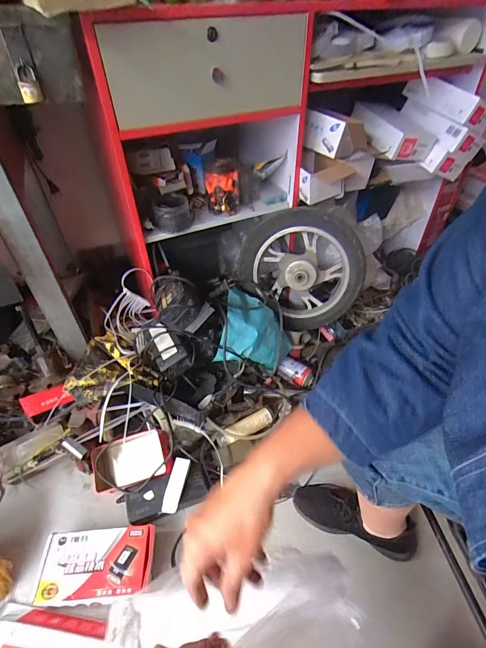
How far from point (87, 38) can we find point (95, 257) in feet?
2.635

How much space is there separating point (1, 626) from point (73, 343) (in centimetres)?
56.5

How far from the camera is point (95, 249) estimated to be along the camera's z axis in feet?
4.176

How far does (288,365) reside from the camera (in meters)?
1.011

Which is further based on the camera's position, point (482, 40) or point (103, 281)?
point (103, 281)

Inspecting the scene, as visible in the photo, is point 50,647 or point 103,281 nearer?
point 50,647

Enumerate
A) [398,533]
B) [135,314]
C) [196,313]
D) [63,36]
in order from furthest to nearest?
[135,314] > [196,313] > [398,533] > [63,36]

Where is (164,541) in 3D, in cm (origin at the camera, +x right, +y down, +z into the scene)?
(-16.7, 46.9, 74.8)

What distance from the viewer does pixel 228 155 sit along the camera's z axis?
106.6 centimetres

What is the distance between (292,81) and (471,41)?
0.481 meters

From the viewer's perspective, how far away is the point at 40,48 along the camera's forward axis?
0.553 metres

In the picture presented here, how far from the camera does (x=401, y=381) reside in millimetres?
330

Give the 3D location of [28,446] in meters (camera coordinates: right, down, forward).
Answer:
(-0.505, 0.290, 0.837)

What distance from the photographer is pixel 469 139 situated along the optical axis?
0.997 meters

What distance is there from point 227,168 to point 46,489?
0.866 meters

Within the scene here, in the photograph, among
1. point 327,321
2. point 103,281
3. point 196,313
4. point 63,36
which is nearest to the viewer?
point 63,36

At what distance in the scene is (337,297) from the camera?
1019 millimetres

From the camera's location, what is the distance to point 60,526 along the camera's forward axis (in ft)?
2.498

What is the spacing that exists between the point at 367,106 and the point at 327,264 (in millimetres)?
456

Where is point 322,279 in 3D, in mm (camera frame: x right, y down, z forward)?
(230, -128, 1019)

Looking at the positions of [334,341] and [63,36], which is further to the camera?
[334,341]

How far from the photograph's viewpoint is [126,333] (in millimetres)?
919

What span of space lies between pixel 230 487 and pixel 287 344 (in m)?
0.722
